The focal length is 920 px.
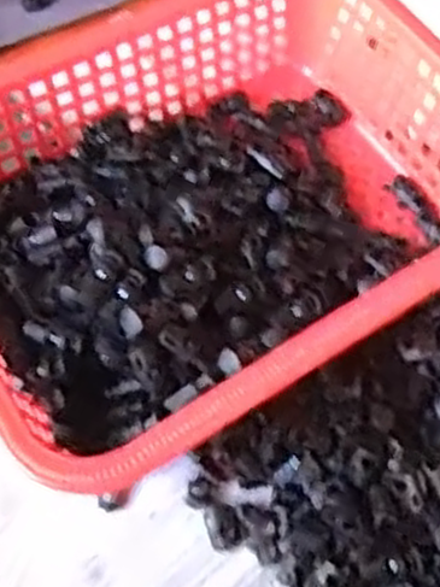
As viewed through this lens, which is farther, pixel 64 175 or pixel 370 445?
pixel 64 175

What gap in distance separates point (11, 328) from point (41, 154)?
0.118 meters

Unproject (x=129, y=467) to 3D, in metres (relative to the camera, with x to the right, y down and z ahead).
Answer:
(-0.036, 0.068, 0.381)

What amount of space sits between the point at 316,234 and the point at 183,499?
153mm

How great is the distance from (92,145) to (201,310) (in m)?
0.128

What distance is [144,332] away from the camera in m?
0.412

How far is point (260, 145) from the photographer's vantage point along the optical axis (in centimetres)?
51.6

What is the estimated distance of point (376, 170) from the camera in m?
0.548

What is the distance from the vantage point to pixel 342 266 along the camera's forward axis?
495 mm

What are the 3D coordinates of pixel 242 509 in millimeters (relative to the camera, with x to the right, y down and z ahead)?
(11, 98, 446)

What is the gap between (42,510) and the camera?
0.446 metres

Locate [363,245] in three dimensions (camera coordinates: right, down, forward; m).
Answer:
(0.079, -0.027, 0.507)

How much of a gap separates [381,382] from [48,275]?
0.556 feet

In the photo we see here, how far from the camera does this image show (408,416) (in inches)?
17.78

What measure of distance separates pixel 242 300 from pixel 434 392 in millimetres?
103

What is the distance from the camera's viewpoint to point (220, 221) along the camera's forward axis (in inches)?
18.53

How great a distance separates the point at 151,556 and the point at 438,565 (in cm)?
12.7

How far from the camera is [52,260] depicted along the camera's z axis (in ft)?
1.461

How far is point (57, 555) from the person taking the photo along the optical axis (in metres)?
0.438

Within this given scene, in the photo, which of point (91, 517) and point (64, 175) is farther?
point (64, 175)
